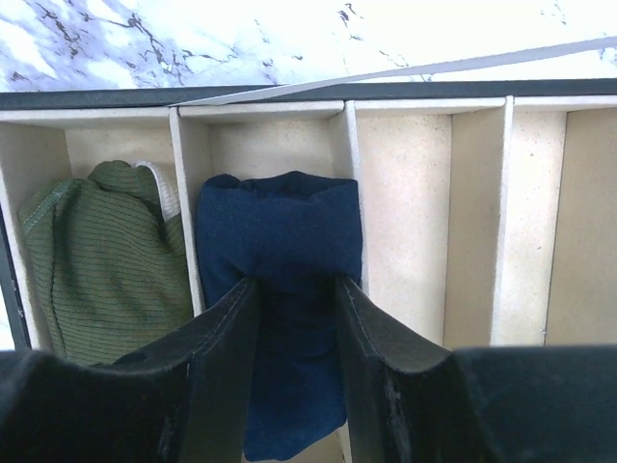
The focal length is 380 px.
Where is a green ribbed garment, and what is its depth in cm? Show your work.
Position in the image: (110, 262)
Edge pixels: (36, 281), (184, 241)
Span in the image = √((184 − 36)² + (281 − 241)²) = 153 px
Real span ≈ 5.3 cm
Depth = focal length × real span ÷ span in the image = 380 × 5.3 ÷ 153 = 13.2 cm
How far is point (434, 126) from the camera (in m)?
0.175
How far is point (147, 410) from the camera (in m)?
0.051
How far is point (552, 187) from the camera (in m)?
0.186
